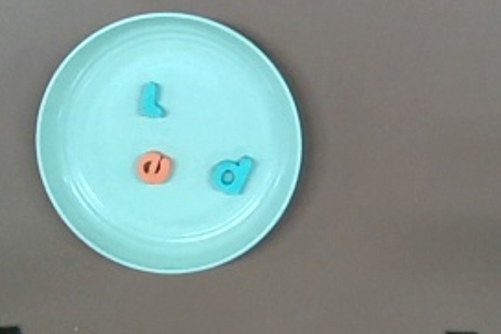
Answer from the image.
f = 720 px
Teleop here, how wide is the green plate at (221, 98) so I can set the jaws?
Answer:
19.9 cm
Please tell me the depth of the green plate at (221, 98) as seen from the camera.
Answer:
54.8 cm
